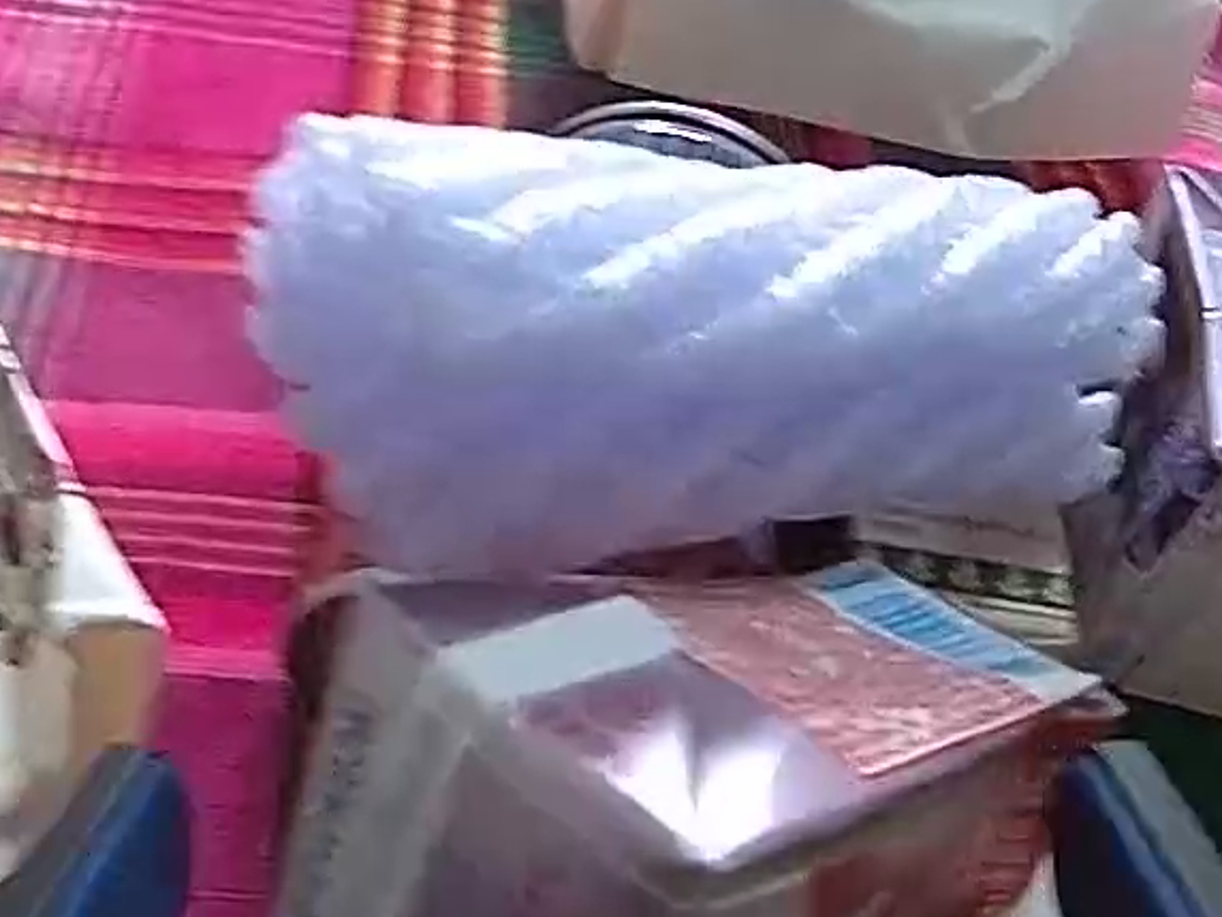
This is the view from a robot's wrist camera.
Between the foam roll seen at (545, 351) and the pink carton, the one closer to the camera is the pink carton.
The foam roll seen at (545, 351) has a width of 33 mm.
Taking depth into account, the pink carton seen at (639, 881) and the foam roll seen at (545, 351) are 40 mm apart.
